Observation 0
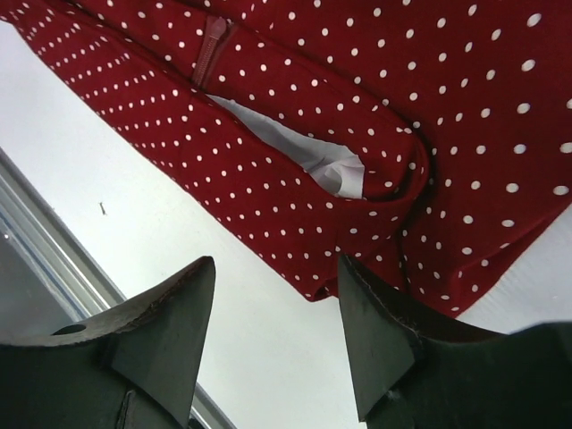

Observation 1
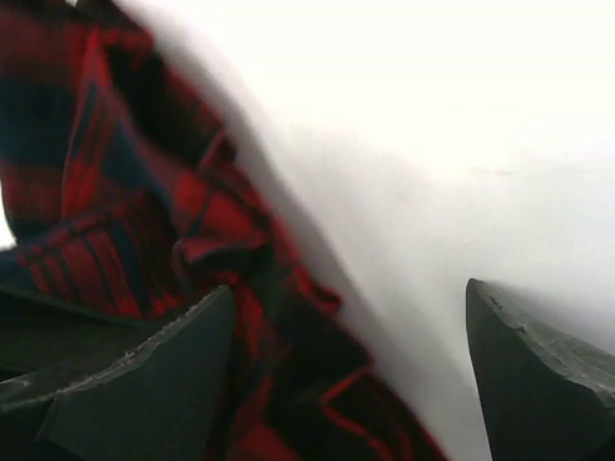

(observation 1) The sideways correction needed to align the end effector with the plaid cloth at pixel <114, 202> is 7.8 centimeters to the left.
